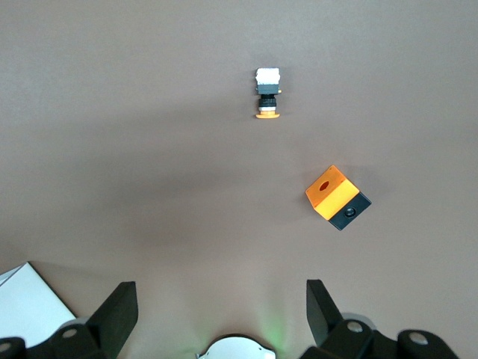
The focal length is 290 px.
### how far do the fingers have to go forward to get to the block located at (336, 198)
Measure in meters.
0.298 meters or so.

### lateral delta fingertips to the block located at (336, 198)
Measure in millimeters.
For the block located at (336, 198): 166 millimeters to the right.

